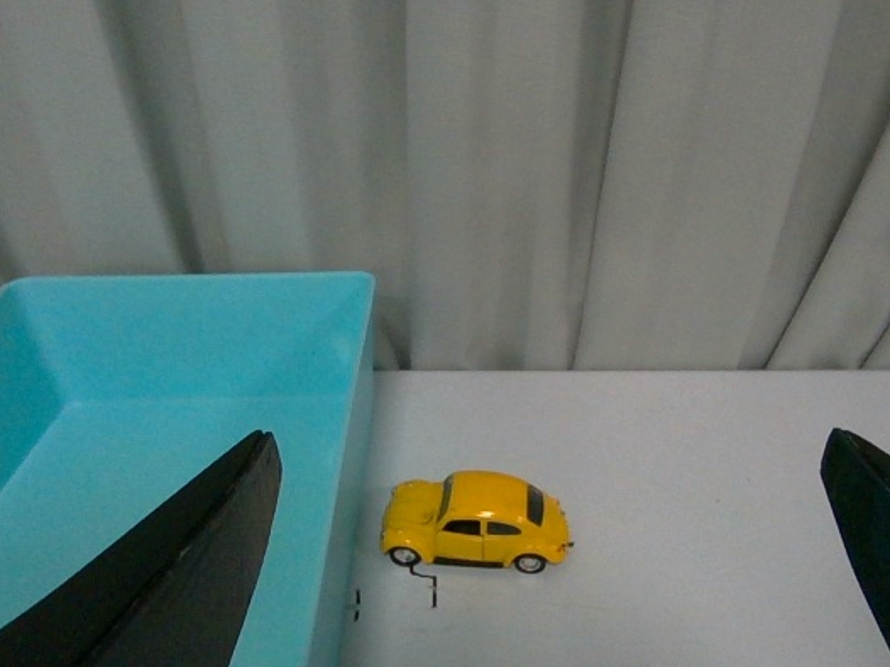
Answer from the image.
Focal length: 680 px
Do we move right or left to line up with the toy at (476, 522)?
Left, that's it.

How deep is the toy at (476, 522) relative to the fingertips, in the gripper's pointing direction (mm)?
Around 175 millimetres to go.

In the gripper's camera frame: up or down to point at the toy at (476, 522)?
In the picture, down.

